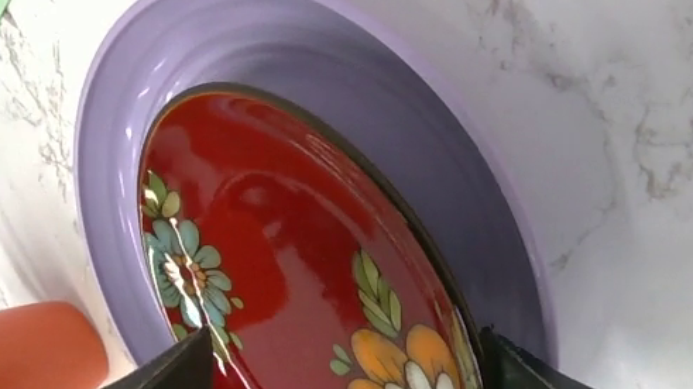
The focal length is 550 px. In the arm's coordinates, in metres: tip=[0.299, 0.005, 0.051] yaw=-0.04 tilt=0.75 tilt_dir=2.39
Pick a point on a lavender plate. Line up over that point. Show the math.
Lavender plate: pixel (274, 34)
Where the gripper would land: (350, 341)
Gap right in the picture ≈ -0.037 m
Gap up in the picture ≈ 0.078 m
Picture right, in the arm's axes = (cos(yaw), sin(yaw)) = (cos(-0.04), sin(-0.04)) = (0.999, -0.040)
Picture up, in the arm's axes = (-sin(yaw), cos(yaw)) = (0.040, 0.999)
Move = gap right * picture right + gap up * picture up = -0.037 * (0.999, -0.040) + 0.078 * (0.040, 0.999) = (-0.034, 0.079) m
New position = tip + move = (0.299, 0.005) + (-0.034, 0.079) = (0.265, 0.084) m
Length of the move = sqrt((-0.034)^2 + 0.079^2) = 0.086 m
Lined up already (within 0.02 m)? 0.086 >= 0.02, so no
